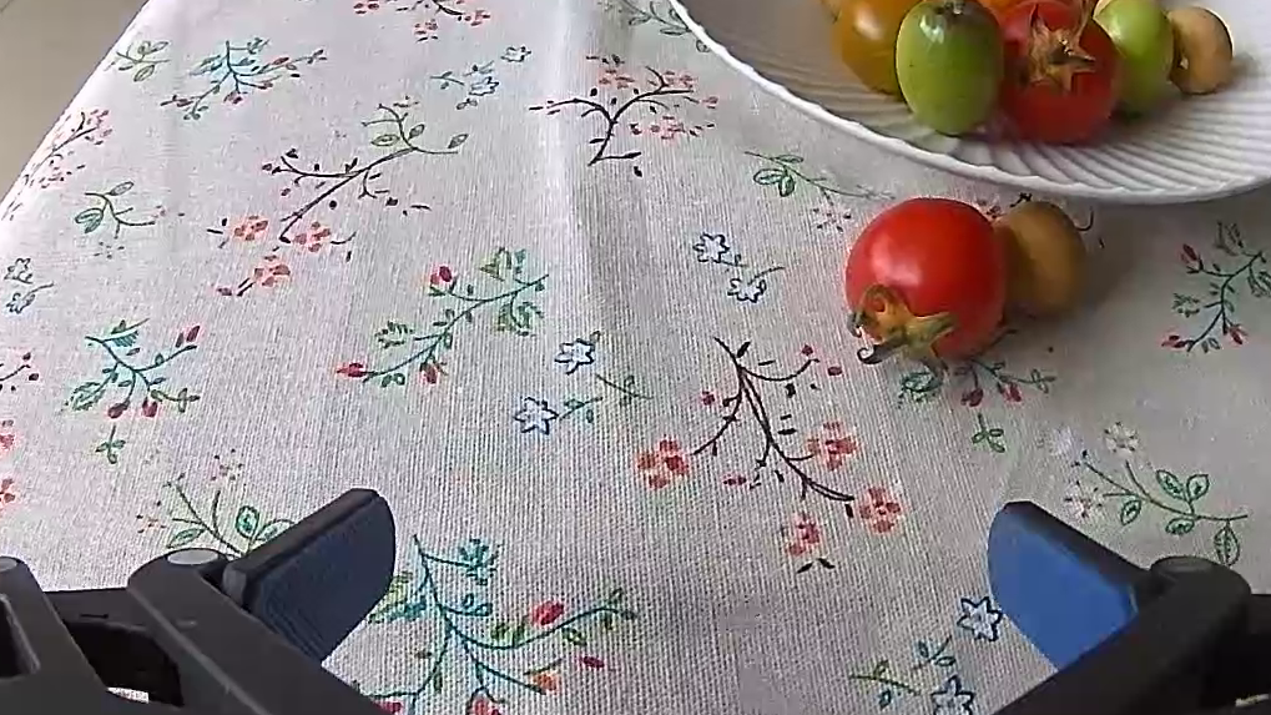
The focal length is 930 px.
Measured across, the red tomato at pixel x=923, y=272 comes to 35 millimetres.
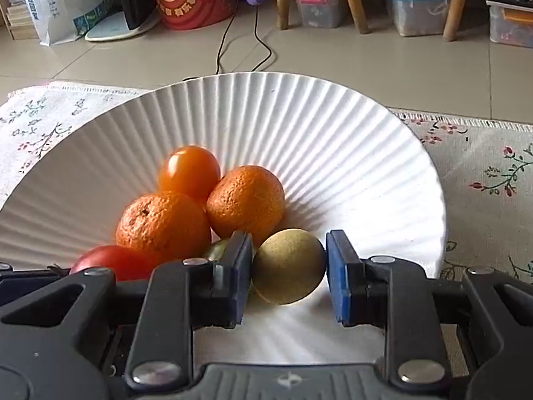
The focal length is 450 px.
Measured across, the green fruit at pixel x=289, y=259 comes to 25 millimetres.
